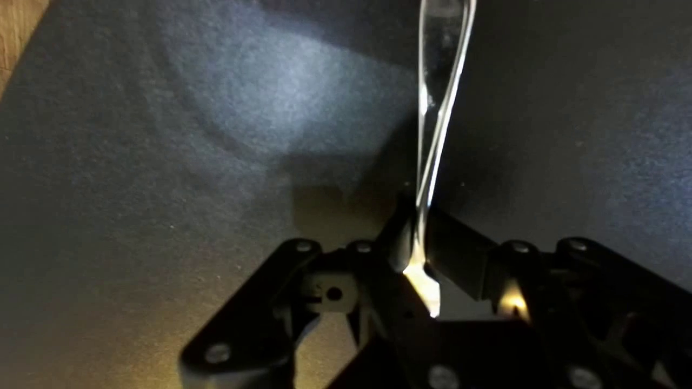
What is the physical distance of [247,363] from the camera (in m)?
0.08

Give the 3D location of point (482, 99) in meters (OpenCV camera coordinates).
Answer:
(0.049, -0.036, 0.146)

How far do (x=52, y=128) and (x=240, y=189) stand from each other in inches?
2.91

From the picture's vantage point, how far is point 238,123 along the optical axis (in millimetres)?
150

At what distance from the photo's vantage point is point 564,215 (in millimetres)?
165

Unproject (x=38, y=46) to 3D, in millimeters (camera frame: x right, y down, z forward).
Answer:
(-110, -53, 141)

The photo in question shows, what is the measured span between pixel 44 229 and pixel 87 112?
0.192ft

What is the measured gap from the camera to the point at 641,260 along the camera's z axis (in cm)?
17.3

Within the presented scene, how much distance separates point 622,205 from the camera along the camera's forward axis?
0.16 meters

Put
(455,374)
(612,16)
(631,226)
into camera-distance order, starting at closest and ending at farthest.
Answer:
(455,374)
(612,16)
(631,226)

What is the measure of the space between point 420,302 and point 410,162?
74mm

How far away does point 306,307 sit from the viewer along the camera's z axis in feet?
0.32

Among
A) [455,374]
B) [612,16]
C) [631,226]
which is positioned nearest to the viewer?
[455,374]

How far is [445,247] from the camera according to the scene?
5.49 inches

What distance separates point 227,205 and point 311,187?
0.04 meters

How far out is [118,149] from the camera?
0.15 metres

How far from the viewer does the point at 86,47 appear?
0.461ft

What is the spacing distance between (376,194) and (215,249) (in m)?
0.07

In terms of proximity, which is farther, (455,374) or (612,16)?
(612,16)

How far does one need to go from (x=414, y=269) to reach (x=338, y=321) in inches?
1.35

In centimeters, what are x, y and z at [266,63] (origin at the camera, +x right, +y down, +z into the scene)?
(-2.9, -4.7, 14.2)

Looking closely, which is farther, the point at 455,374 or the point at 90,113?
the point at 90,113
